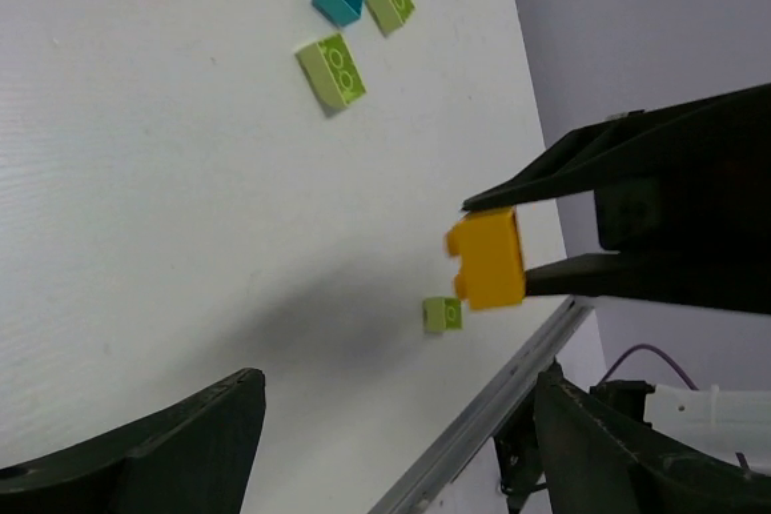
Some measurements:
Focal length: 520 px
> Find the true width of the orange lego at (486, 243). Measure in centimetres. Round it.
2
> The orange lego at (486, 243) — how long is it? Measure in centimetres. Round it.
3
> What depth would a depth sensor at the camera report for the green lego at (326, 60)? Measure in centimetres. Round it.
38
